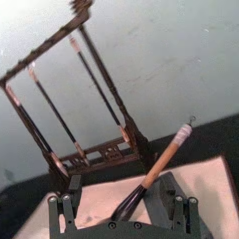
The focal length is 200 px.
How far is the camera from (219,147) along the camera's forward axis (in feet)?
1.31

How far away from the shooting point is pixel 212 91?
47.5 centimetres

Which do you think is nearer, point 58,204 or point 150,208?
point 58,204

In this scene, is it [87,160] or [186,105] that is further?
[186,105]

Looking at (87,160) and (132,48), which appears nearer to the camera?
(87,160)

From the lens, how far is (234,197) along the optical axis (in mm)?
279

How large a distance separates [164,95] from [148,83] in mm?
52

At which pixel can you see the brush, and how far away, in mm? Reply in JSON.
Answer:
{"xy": [160, 164], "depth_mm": 299}

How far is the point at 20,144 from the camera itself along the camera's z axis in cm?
75.6

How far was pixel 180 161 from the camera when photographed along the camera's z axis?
0.42m

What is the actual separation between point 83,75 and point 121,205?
373mm

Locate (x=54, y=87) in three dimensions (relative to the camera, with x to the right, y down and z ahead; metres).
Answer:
(-0.202, -0.099, 0.595)

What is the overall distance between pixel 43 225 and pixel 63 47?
1.510 ft

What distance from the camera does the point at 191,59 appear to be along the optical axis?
45.8cm

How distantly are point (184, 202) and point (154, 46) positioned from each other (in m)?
0.40

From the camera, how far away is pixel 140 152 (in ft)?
1.27

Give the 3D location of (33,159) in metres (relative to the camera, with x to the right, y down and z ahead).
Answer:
(-0.346, 0.162, 0.774)

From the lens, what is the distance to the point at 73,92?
0.58 meters
